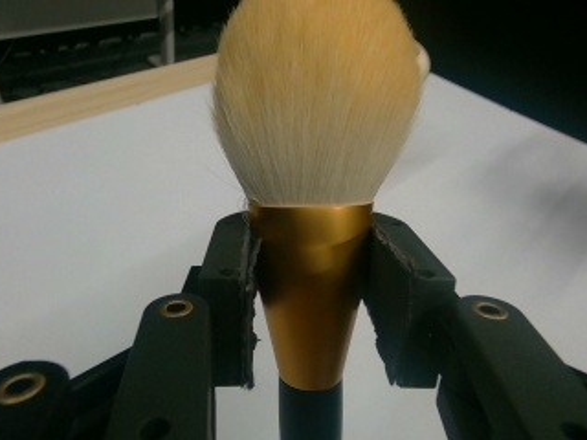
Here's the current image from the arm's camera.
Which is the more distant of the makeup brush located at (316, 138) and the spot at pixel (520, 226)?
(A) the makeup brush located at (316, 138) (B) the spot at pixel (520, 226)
(B)

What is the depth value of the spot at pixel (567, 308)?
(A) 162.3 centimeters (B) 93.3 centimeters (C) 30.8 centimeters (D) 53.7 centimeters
(C)

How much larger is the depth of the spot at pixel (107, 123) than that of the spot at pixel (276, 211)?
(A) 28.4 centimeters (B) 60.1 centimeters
(A)

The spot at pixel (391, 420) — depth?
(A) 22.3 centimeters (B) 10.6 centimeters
(A)

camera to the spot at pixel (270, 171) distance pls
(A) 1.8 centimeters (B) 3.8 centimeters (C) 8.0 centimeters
(C)

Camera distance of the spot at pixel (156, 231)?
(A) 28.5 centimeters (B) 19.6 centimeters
(A)

